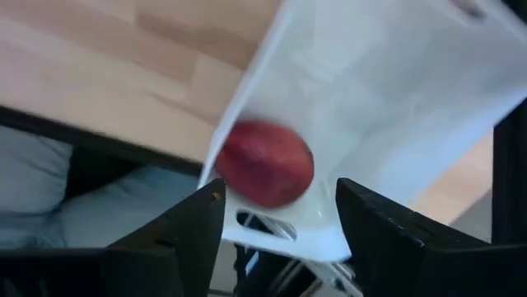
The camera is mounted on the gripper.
Find the true width of the red apple. 7.1 cm
From this vantage point, how far off is the white tray? 21.9 cm
What's the distance between the red apple @ (264, 161) and the white tray @ (390, 77)? 12.6 cm
What distance is the red apple from the camera at? 19.3 cm
